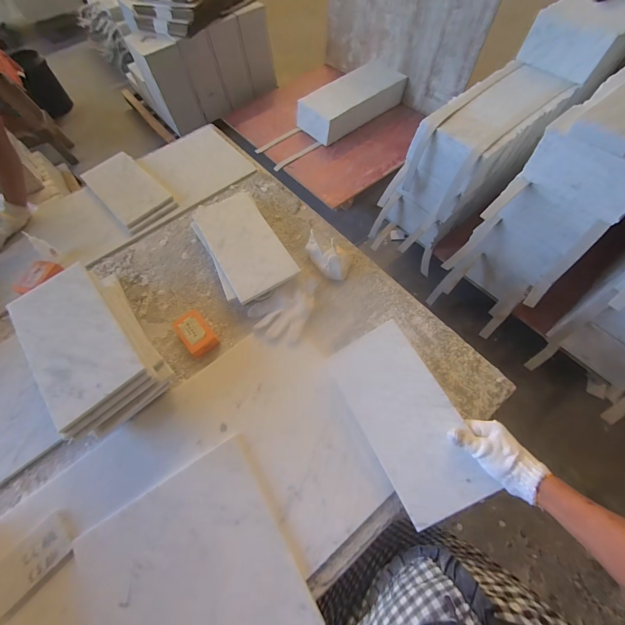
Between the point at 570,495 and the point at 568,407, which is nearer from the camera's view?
the point at 570,495

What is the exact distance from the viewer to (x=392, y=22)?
5.948 ft

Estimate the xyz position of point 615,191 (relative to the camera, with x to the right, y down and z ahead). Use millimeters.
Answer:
(867, -346, 839)

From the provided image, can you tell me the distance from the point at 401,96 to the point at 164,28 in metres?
1.445

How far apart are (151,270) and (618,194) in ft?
4.286

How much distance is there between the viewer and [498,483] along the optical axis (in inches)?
16.82

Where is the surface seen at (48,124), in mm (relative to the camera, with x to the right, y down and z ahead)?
(-1680, -1195, 1868)

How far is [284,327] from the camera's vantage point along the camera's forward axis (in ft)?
2.098

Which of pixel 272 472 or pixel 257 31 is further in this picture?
pixel 257 31

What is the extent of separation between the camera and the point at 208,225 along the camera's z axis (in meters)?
0.727

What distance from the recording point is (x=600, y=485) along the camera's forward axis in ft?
3.995

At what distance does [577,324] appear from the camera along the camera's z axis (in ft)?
3.669

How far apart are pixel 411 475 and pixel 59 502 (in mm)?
625

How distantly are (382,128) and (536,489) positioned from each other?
212.4cm

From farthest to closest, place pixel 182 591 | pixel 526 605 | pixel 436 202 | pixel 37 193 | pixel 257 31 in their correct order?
pixel 257 31 > pixel 37 193 > pixel 436 202 > pixel 182 591 > pixel 526 605

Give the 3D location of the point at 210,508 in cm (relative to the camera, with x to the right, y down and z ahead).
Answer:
(-17.3, 33.2, 49.7)

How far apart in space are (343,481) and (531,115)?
1.529 m

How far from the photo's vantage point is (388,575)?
0.472 metres

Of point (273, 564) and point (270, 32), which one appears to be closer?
point (273, 564)

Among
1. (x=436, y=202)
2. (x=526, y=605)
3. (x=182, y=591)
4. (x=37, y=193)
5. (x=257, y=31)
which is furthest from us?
(x=257, y=31)

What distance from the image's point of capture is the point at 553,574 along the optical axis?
42.32 inches

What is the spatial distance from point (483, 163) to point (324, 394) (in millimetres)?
1113

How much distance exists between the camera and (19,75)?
5.377 ft
